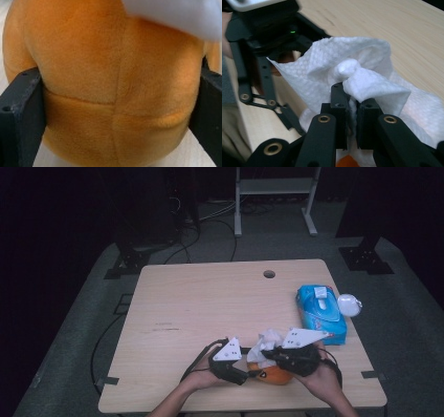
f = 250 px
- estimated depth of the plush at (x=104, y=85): 8.1cm
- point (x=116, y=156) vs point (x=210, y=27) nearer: point (x=210, y=27)
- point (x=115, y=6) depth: 7.5cm
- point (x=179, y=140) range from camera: 9.7cm
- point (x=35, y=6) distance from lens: 8.1cm
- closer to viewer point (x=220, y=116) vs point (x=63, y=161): point (x=220, y=116)
